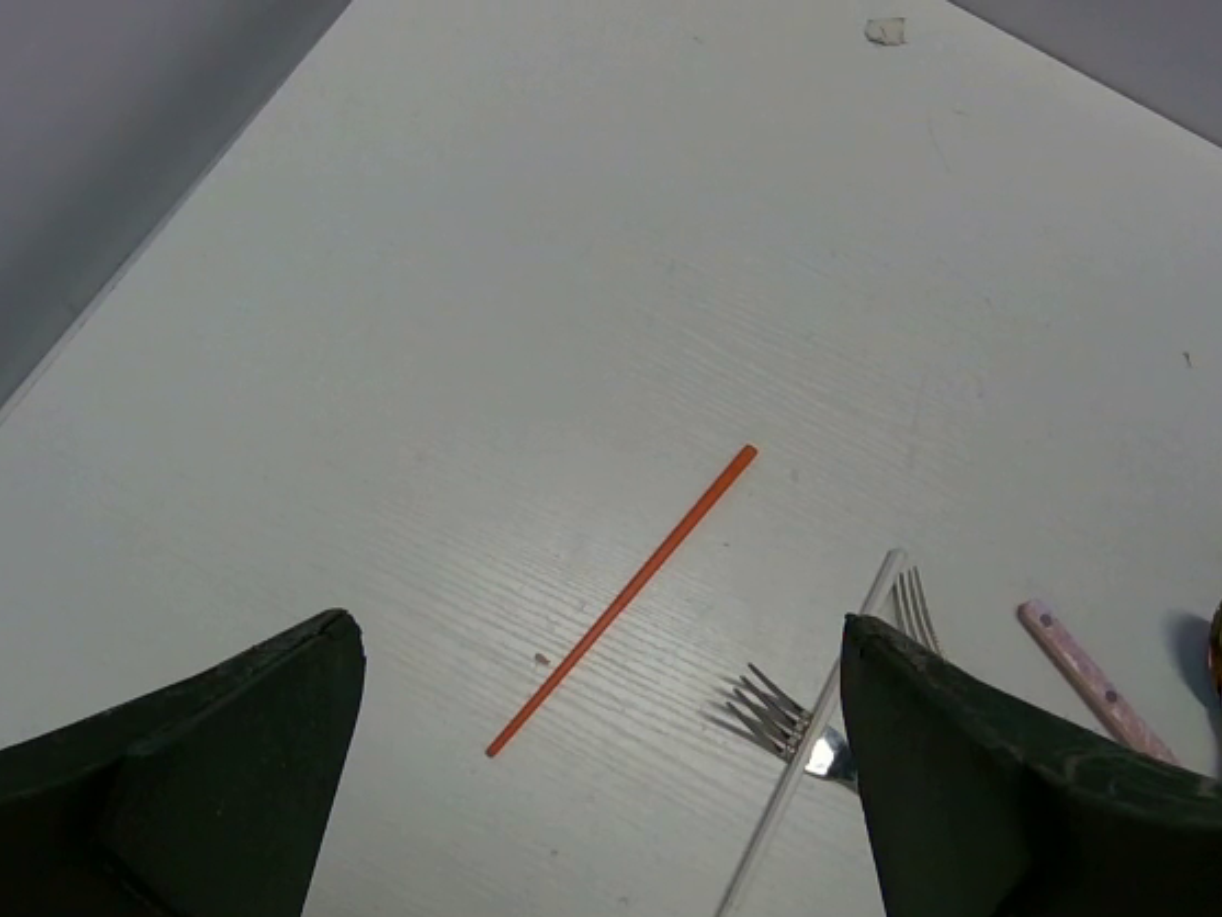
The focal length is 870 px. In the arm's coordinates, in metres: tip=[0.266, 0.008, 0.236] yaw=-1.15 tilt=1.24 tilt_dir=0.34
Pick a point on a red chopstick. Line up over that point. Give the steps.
Red chopstick: pixel (740, 461)
Spot straight below the gripper: (500, 754)
Gap right in the image ≈ 0.108 m
Gap up in the image ≈ 0.140 m
Image right, in the arm's axes = (cos(yaw), sin(yaw)) = (cos(-1.15), sin(-1.15)) = (0.408, -0.913)
Image up, in the arm's axes = (-sin(yaw), cos(yaw)) = (0.913, 0.408)
Move = gap right * image right + gap up * image up = 0.108 * (0.408, -0.913) + 0.140 * (0.913, 0.408) = (0.172, -0.041) m
Target = tip + move = (0.266, 0.008) + (0.172, -0.041) = (0.438, -0.033) m
Distance to move = sqrt(0.172^2 + (-0.041)^2) = 0.177 m
Lined up already (within 0.02 m)? 0.177 >= 0.02, so no
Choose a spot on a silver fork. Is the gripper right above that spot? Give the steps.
Silver fork: pixel (773, 722)
Spot straight below the gripper: (500, 754)
Gap right in the image ≈ 0.120 m
Gap up in the image ≈ 0.016 m
Image right, in the arm's axes = (cos(yaw), sin(yaw)) = (cos(-1.15), sin(-1.15)) = (0.408, -0.913)
Image up, in the arm's axes = (-sin(yaw), cos(yaw)) = (0.913, 0.408)
Move = gap right * image right + gap up * image up = 0.120 * (0.408, -0.913) + 0.016 * (0.913, 0.408) = (0.064, -0.103) m
Target = tip + move = (0.266, 0.008) + (0.064, -0.103) = (0.330, -0.095) m
Distance to move = sqrt(0.064^2 + (-0.103)^2) = 0.121 m
Lined up (within 0.02 m)? 0.121 >= 0.02, so no
